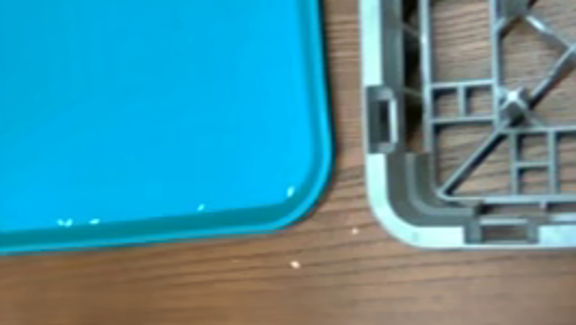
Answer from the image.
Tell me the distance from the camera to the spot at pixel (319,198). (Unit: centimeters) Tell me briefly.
The depth of the spot at pixel (319,198) is 41.9 centimetres.
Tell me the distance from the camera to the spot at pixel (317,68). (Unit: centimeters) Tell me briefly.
The depth of the spot at pixel (317,68) is 41.1 centimetres.
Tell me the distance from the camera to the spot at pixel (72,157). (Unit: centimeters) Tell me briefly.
The depth of the spot at pixel (72,157) is 47.9 centimetres.
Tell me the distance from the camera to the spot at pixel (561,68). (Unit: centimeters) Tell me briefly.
The depth of the spot at pixel (561,68) is 36.7 centimetres.
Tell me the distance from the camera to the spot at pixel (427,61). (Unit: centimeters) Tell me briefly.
The depth of the spot at pixel (427,61) is 38.3 centimetres.
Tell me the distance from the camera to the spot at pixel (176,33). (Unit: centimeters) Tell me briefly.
The depth of the spot at pixel (176,33) is 45.0 centimetres.
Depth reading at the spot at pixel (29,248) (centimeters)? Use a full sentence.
In camera coordinates, the spot at pixel (29,248) has a depth of 48.4 centimetres.
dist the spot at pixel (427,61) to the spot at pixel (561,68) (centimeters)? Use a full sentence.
Measured point to point, the spot at pixel (427,61) and the spot at pixel (561,68) are 6.8 centimetres apart.
